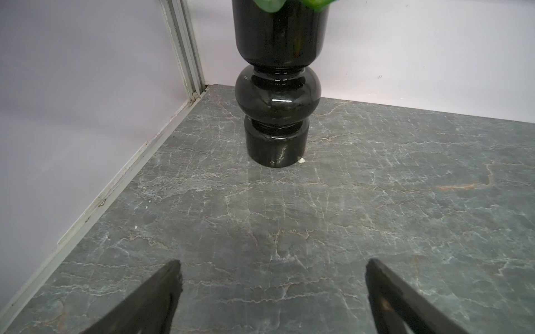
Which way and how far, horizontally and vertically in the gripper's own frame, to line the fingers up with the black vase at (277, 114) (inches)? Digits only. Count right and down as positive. 0.3, -1.6
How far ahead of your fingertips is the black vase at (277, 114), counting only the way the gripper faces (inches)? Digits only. 5.8
